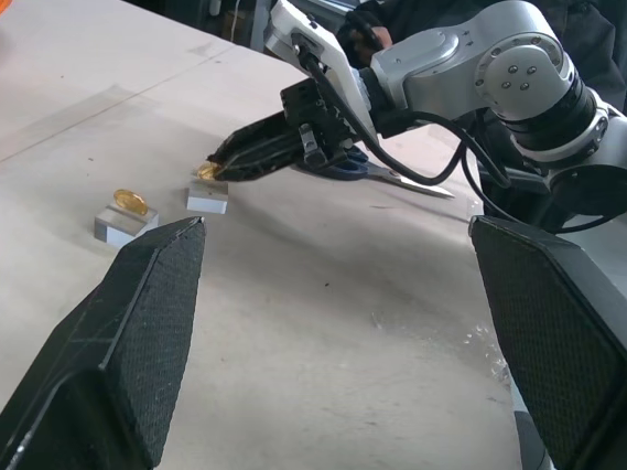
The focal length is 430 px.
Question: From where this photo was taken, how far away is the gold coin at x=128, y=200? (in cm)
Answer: 28.0 cm.

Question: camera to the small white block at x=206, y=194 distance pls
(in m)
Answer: It's roughly 0.326 m from the lens.

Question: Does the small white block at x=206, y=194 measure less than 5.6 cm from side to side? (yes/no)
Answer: Yes

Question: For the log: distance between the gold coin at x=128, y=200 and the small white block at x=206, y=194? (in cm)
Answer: Around 6.2 cm.

